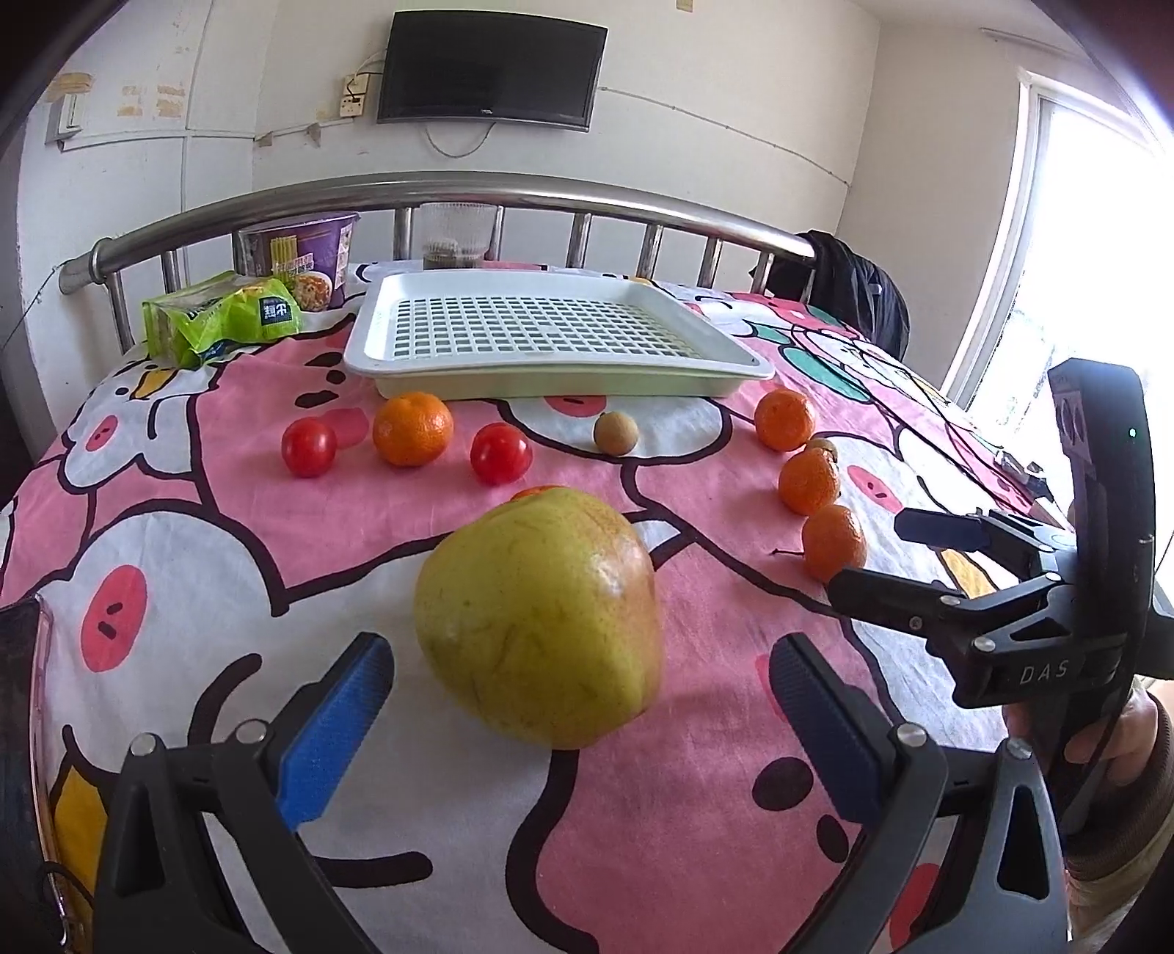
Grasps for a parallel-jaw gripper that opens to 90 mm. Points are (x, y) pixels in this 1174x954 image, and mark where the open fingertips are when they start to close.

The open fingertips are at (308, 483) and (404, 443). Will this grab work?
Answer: No

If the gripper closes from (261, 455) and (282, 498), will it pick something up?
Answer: No

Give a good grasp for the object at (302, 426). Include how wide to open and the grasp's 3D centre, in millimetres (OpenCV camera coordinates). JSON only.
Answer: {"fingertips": [[264, 476], [354, 434]], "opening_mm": 55, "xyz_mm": [-139, -26, 202]}

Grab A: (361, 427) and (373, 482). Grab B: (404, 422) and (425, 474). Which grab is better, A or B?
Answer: B

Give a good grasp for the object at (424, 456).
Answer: [[362, 456], [464, 438]]

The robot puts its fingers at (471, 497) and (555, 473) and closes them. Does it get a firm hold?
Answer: No

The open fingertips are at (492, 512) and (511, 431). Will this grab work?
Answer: Yes

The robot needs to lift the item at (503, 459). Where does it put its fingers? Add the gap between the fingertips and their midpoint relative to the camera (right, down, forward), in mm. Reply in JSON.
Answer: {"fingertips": [[454, 473], [534, 451]], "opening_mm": 45, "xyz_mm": [-41, -22, 220]}

